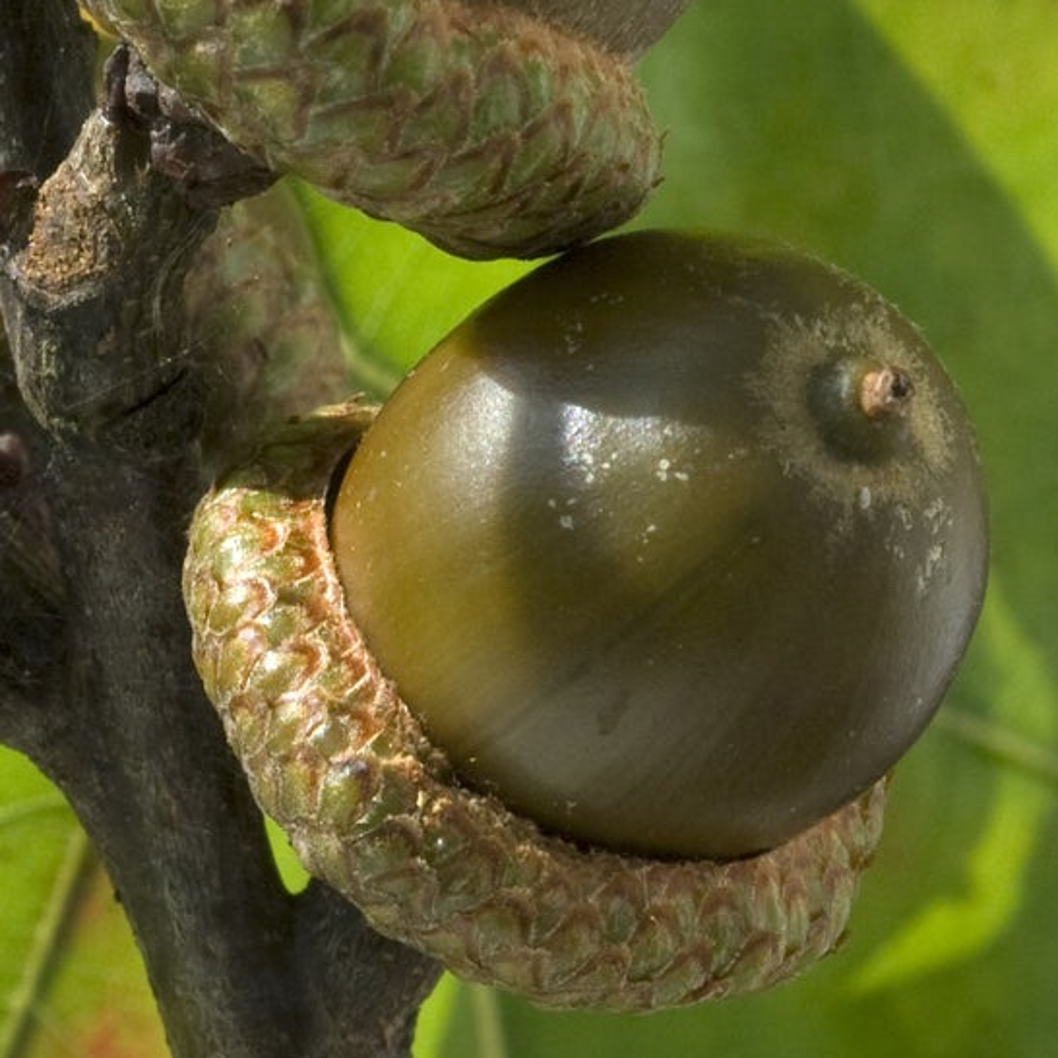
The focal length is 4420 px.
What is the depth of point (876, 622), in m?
0.115
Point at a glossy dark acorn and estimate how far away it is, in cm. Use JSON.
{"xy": [671, 541], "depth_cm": 11.4}
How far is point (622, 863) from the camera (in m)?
0.118
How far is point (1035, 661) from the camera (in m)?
0.162
